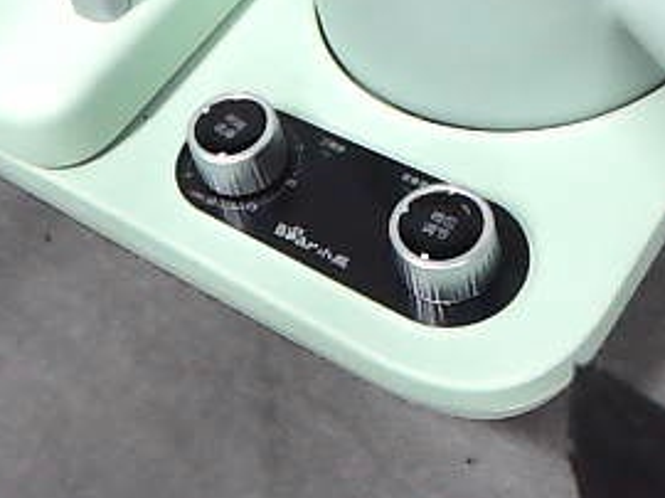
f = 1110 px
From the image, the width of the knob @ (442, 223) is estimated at 3.2 cm.
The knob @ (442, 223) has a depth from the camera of 34.7 cm.
